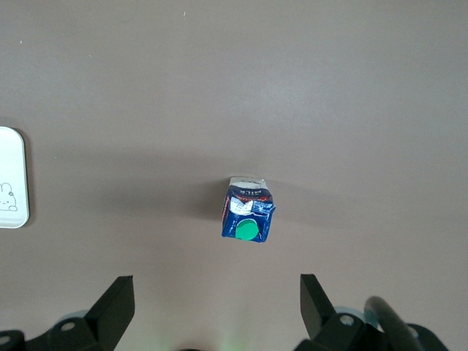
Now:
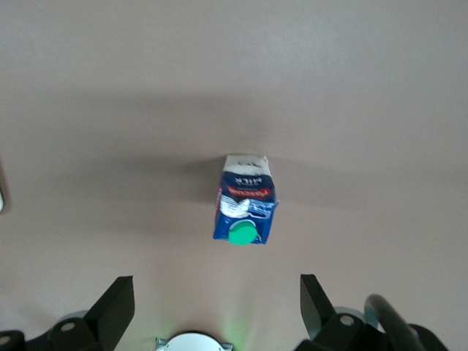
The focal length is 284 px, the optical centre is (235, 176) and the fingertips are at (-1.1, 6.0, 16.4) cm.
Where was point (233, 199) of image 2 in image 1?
[240, 200]
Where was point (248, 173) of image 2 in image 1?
[250, 187]
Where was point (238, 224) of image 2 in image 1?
[243, 221]
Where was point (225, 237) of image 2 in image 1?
[232, 234]
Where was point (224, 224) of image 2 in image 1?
[231, 222]
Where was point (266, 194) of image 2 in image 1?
[265, 200]
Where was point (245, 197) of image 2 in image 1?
[249, 200]
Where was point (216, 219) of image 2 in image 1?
[224, 220]
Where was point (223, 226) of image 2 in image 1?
[230, 224]
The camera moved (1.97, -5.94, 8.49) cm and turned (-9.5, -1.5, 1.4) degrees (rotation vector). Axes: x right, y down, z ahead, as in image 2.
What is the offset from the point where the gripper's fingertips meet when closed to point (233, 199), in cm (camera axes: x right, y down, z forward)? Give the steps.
Same point in image 1: (240, 200)
Lens distortion: small
Without the rotation = (240, 200) rotated by (9.5, 1.5, -1.4) degrees = (247, 153)
Shift in y = 153 - 199 = -46 px
Pixels from centre = 153 - 176 = -23 px
Depth = (focal length × move down - pixels from centre × move ahead) / shift = (284 × (-5.94) - (-23) × 8.49) / (-46) = (-1686.96 - (-195.27)) / (-46) = -1491.69 / (-46) = 32.4 cm
Right of the camera = (x - centre x) × depth / focal length = (233 - 235) × 32.4 / 284 = -0.2 cm
Down from the camera = (y - centre y) × depth / focal length = (199 - 176) × 32.4 / 284 = 2.6 cm
From the fingertips = (right, down, depth) - fingertips = (-0.2, 2.6, 32.4) - (-1.1, 6.0, 16.4) = (0.9, -3.4, 16.0) cm
Would closing now pinch that exact spot? no
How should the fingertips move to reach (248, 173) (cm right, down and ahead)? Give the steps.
Same point in image 1: (250, 187)
Lens distortion: small
Without the rotation = (250, 187) rotated by (9.5, 1.5, -1.4) degrees = (257, 139)
Shift in y = 139 - 173 = -34 px
Pixels from centre = 139 - 176 = -37 px
Depth = (focal length × move down - pixels from centre × move ahead) / shift = (284 × (-5.94) - (-37) × 8.49) / (-34) = (-1686.96 - (-314.13)) / (-34) = -1372.83 / (-34) = 40.4 cm
Right of the camera = (x - centre x) × depth / focal length = (248 - 235) × 40.4 / 284 = 1.8 cm
Down from the camera = (y - centre y) × depth / focal length = (173 - 176) × 40.4 / 284 = -0.4 cm
From the fingertips = (right, down, depth) - fingertips = (1.8, -0.4, 40.4) - (-1.1, 6.0, 16.4) = (2.9, -6.4, 24.0) cm
Would closing now pinch that exact spot? no
